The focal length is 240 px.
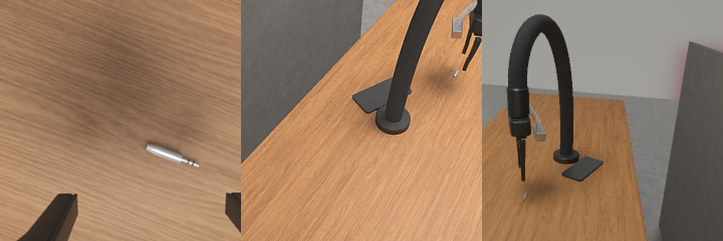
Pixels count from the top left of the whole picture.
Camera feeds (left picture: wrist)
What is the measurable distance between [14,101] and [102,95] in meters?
0.062

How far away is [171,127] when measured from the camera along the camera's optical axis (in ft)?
0.537

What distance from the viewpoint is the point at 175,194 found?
16.8cm

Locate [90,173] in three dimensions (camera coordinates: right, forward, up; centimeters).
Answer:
(-2.1, 16.9, -3.8)

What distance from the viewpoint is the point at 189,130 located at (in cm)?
16.4

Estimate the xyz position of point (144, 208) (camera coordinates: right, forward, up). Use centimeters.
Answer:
(1.7, 17.0, -6.4)

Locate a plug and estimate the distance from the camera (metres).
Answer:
(169, 154), 0.158 metres

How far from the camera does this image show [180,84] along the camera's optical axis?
0.161 metres

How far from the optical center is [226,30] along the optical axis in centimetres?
15.6

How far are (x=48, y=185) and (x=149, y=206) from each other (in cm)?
7.5

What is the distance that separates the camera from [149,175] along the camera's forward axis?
0.168 metres

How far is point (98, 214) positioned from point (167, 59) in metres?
0.121

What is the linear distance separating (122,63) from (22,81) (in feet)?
0.229

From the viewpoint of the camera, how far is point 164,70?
6.30 inches

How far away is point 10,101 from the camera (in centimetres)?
16.5
